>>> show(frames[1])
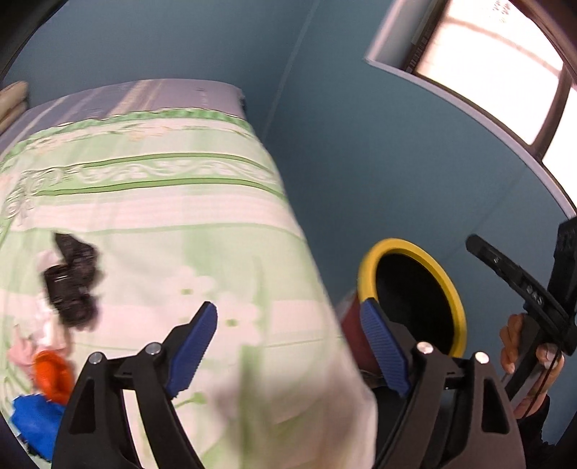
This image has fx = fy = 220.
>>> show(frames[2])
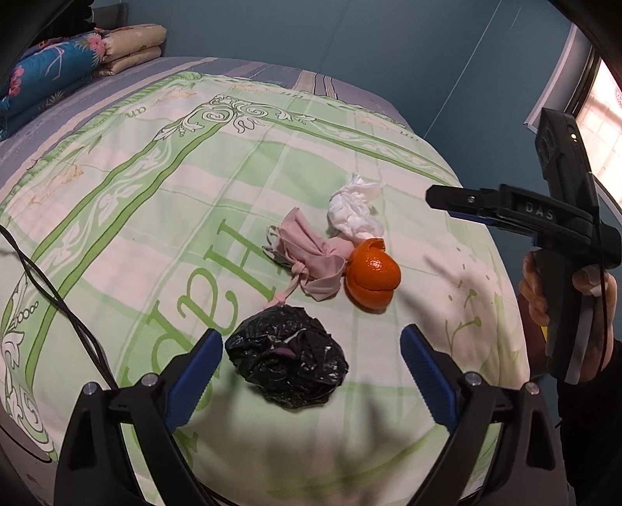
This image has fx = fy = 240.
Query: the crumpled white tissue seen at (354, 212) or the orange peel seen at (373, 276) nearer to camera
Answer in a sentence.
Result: Of the crumpled white tissue seen at (354, 212) and the orange peel seen at (373, 276), the shallower in depth is the orange peel.
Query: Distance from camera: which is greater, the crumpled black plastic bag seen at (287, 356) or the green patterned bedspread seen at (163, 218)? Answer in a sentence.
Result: Of the crumpled black plastic bag seen at (287, 356) and the green patterned bedspread seen at (163, 218), the camera is farther from the green patterned bedspread.
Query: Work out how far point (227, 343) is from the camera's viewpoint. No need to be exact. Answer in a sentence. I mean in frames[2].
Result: Measured from the camera, point (227, 343) is 14 centimetres away.
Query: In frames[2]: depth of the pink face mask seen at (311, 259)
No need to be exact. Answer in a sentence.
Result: Judging by eye, the pink face mask seen at (311, 259) is 20 centimetres from the camera.
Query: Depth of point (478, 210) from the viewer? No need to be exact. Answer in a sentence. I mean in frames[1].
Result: Along the camera's viewing axis, point (478, 210) is 35 centimetres out.
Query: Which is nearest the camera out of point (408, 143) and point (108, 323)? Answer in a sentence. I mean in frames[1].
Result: Point (408, 143) and point (108, 323) differ in depth, and the closer of them is point (108, 323).
